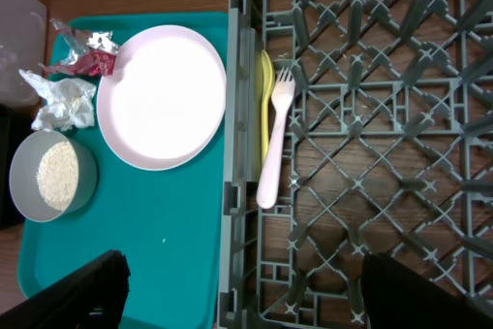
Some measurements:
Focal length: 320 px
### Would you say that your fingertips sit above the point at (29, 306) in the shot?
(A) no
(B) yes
B

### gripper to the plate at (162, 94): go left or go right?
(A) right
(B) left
B

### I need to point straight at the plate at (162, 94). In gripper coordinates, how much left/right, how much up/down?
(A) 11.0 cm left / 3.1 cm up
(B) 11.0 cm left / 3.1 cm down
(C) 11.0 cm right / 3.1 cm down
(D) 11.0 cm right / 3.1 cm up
B

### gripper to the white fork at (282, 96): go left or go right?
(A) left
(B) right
B

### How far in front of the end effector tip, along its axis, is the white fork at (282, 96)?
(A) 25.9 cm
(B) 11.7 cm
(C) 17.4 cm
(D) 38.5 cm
A

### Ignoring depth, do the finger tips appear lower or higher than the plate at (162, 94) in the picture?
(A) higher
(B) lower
B

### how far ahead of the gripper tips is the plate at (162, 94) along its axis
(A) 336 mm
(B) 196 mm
A

